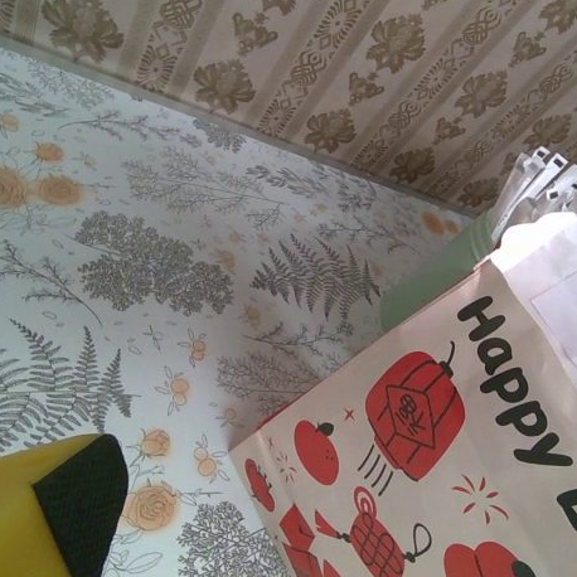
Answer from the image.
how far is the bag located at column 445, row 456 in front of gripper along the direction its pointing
Projected onto the approach axis, the distance from the fingertips to the bag located at column 445, row 456 comes to 8.2 centimetres.
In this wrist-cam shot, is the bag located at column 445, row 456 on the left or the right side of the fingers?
To grasp the bag located at column 445, row 456, the jaws have to slide right.
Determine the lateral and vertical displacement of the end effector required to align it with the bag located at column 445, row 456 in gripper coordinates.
To line the gripper up with the bag located at column 445, row 456 in its own frame, it should move 3.6 centimetres right and 8.6 centimetres down.
